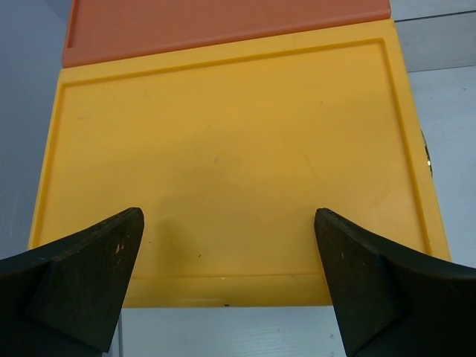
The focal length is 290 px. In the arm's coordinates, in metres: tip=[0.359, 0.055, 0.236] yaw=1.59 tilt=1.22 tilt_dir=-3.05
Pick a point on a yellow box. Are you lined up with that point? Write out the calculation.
Yellow box: at (223, 149)
Spot straight below the gripper: (233, 219)
Error right in the picture: about -0.006 m
Error up in the picture: about 0.043 m
Picture right, in the arm's axes = (cos(yaw), sin(yaw)) = (cos(1.59), sin(1.59)) = (-0.019, 1.000)
Picture up, in the arm's axes = (-sin(yaw), cos(yaw)) = (-1.000, -0.019)
Move = error right * picture right + error up * picture up = -0.006 * (-0.019, 1.000) + 0.043 * (-1.000, -0.019) = (-0.043, -0.007) m
New position = tip + move = (0.359, 0.055) + (-0.043, -0.007) = (0.316, 0.048) m
Distance to move = sqrt((-0.043)^2 + (-0.007)^2) = 0.044 m
Lined up (within 0.02 m)? 0.044 >= 0.02, so no
